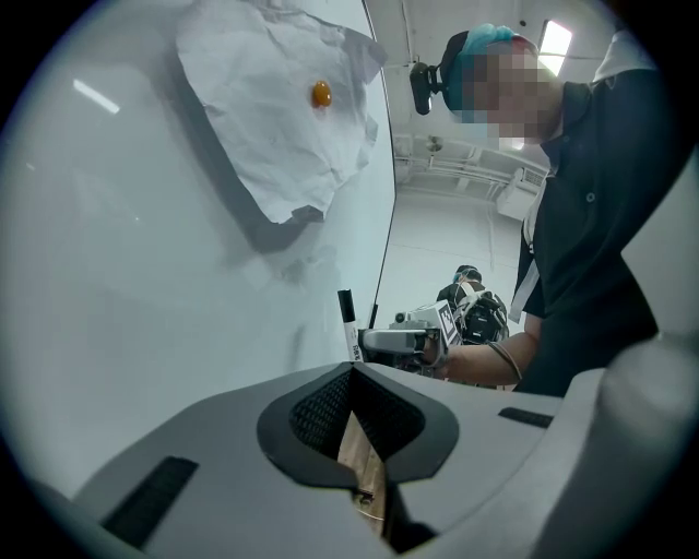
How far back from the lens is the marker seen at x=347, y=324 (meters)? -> 0.189
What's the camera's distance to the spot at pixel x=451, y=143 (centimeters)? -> 147.5
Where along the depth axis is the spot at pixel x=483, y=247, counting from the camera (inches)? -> 77.5
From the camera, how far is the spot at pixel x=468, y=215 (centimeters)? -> 211.5
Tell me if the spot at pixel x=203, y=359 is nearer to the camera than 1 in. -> no
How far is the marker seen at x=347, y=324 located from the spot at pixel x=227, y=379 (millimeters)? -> 132
